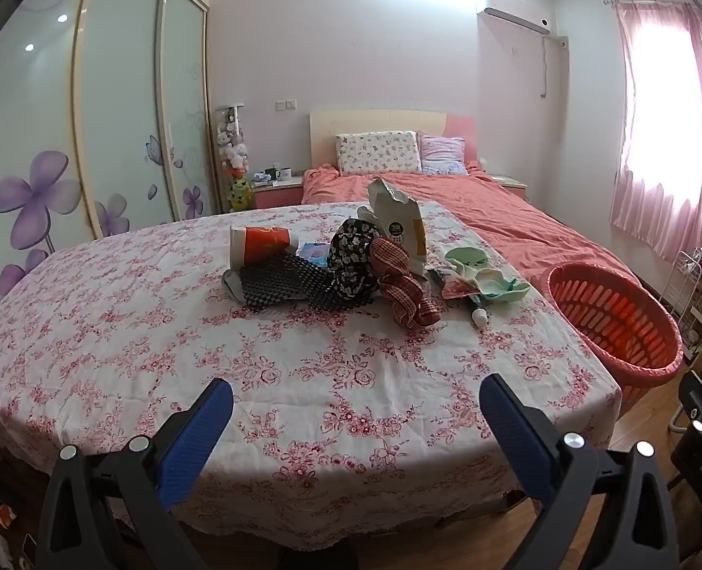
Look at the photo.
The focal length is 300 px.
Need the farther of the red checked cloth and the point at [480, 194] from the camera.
the point at [480, 194]

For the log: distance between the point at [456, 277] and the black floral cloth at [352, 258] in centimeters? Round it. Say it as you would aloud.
twelve centimetres

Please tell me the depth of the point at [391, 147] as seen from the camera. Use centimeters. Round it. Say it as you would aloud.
two hundred twenty-two centimetres

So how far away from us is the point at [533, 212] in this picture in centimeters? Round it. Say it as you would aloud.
one hundred fifty-two centimetres

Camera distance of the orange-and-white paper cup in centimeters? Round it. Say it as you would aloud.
thirty-three centimetres

